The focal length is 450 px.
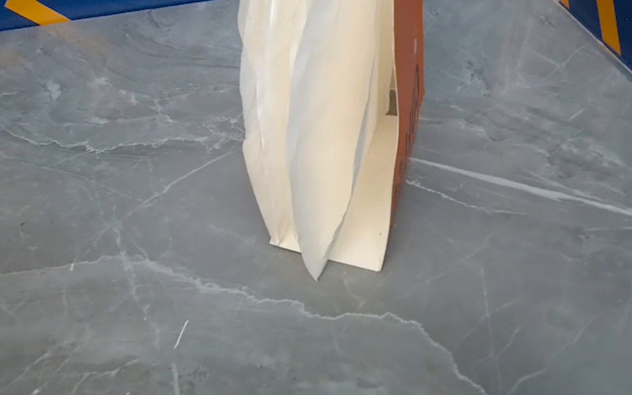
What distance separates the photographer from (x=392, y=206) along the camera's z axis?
187mm

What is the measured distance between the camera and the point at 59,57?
354mm

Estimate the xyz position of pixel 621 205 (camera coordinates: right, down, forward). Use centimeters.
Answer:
(15.3, 0.4, 21.2)

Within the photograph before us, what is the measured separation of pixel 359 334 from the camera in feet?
0.611

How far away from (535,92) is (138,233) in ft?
0.803

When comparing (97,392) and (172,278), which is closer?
(97,392)

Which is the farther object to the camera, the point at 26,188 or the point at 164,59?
the point at 164,59

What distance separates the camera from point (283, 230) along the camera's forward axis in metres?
0.209

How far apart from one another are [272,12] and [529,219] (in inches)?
5.90

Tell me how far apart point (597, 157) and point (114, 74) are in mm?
321

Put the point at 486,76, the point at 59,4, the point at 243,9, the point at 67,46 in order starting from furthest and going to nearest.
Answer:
the point at 59,4 → the point at 67,46 → the point at 486,76 → the point at 243,9

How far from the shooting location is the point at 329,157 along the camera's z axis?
17.0 cm

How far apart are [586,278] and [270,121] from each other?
0.496 feet

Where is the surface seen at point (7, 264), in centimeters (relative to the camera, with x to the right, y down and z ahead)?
(-15.0, 3.0, 23.0)

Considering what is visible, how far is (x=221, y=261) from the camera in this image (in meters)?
0.217

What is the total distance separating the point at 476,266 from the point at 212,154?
0.520 ft

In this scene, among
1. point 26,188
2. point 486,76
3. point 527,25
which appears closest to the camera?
point 26,188

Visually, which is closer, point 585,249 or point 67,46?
point 585,249

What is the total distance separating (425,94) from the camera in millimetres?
283

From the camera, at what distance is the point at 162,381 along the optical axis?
18.5 cm

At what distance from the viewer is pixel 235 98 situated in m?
0.300

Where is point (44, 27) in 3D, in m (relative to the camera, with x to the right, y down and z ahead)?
(-0.227, -0.135, 0.389)

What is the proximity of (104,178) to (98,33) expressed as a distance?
6.70 inches
